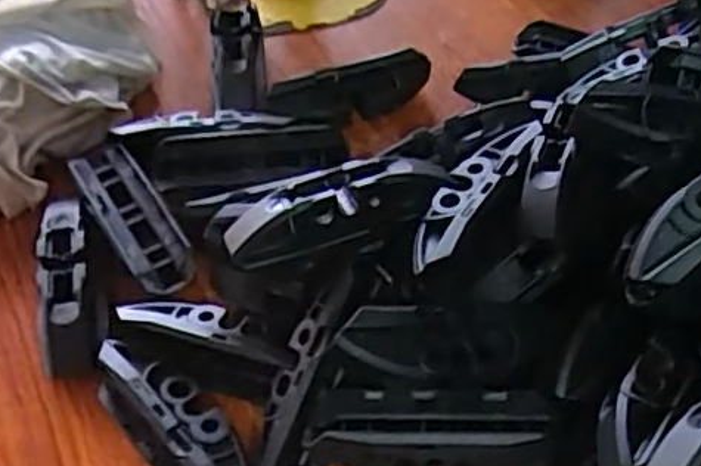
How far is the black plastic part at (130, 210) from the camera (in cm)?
30.4
